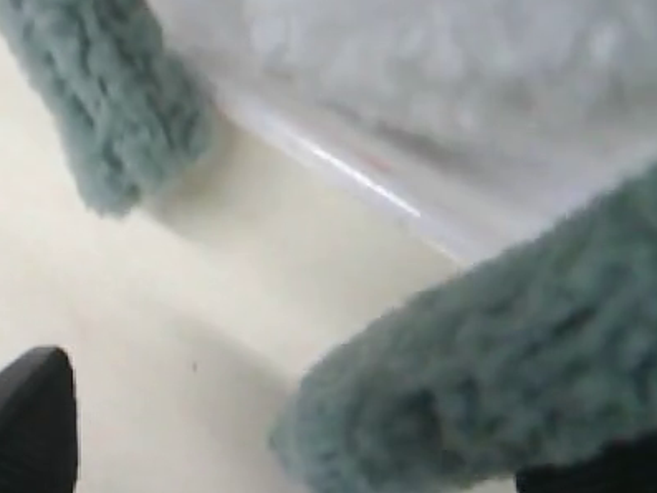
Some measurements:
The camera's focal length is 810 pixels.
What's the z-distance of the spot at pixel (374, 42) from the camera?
Approx. 0.166 m.

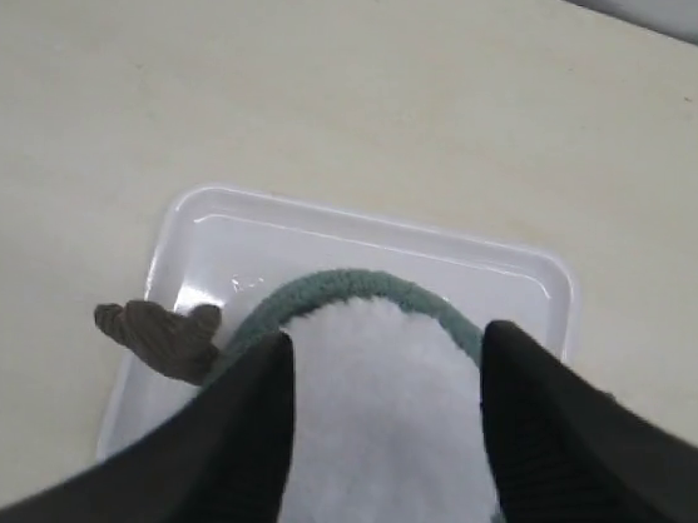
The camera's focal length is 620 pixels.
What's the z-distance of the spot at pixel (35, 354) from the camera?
Approx. 0.375 m.

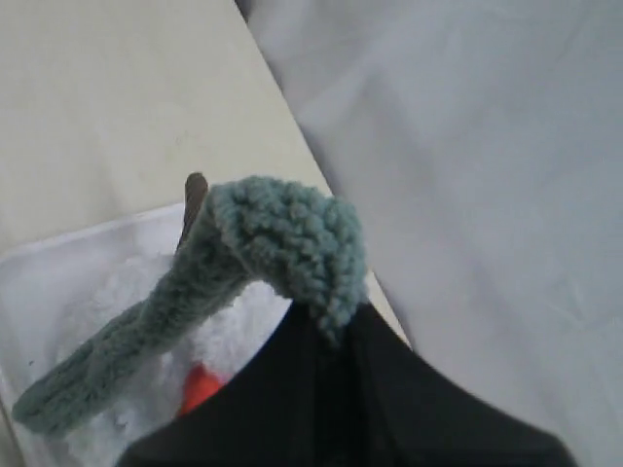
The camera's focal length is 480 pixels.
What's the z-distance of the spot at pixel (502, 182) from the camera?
Approx. 0.434 m.

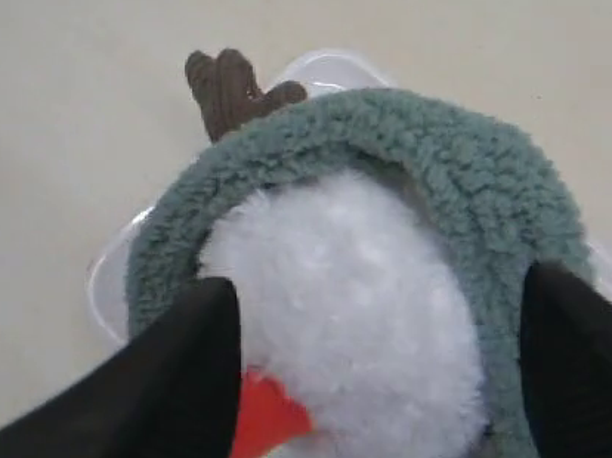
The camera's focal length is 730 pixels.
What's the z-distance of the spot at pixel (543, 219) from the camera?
Approx. 0.177 m.

